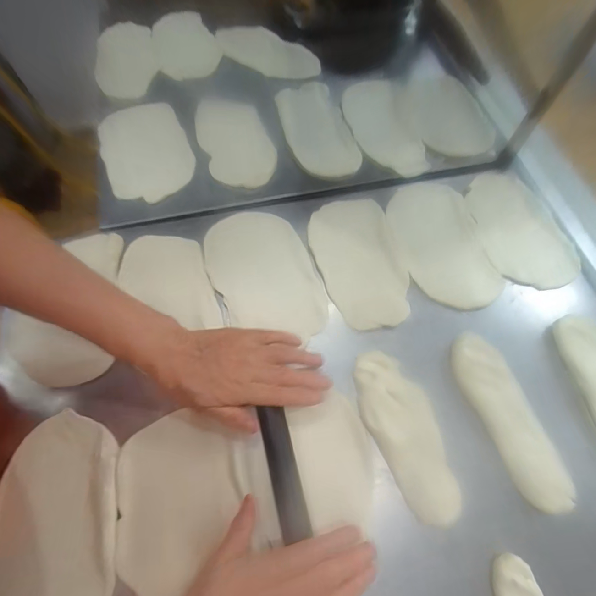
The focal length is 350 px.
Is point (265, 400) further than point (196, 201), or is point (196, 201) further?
point (196, 201)

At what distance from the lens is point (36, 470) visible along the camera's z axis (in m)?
0.314

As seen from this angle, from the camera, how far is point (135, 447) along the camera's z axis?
33.5 cm

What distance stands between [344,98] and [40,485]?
63.4 cm

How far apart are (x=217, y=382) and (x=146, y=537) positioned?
0.475 ft

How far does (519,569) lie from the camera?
0.972 feet

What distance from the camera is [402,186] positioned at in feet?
1.664

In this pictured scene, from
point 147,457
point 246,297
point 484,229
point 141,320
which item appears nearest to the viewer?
point 141,320

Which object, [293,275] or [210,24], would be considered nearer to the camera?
[293,275]

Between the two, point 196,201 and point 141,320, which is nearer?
point 141,320

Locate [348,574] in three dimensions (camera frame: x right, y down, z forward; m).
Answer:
(0.041, 0.224, 0.283)

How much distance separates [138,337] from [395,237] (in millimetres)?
330

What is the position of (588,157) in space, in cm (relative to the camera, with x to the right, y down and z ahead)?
(140.0, -67.5, 166.5)

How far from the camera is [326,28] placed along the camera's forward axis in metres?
0.627

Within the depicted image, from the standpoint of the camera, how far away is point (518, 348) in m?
0.416

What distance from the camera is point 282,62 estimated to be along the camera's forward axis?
2.094 ft

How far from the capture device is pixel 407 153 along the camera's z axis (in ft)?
1.681

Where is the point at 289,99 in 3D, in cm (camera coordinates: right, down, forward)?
(-1.3, -32.8, 58.7)

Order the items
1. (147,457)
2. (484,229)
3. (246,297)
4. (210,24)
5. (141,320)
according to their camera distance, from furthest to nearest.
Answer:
1. (210,24)
2. (484,229)
3. (246,297)
4. (147,457)
5. (141,320)

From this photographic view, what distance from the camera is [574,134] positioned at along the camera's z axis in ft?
5.482

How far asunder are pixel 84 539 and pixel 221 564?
12.7cm

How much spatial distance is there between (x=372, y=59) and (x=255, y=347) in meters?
0.717

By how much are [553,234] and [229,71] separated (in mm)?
557
